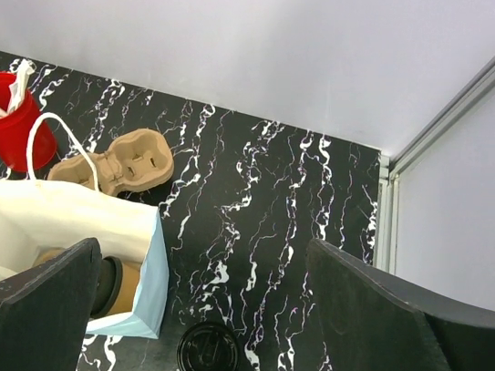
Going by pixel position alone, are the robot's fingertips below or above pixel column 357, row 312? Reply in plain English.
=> In the picture, the robot's fingertips are above pixel column 357, row 312.
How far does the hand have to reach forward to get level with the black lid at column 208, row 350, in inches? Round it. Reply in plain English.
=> The axial distance from the jaws to the black lid at column 208, row 350 is 3 in.
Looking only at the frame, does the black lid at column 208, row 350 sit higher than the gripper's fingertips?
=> No.
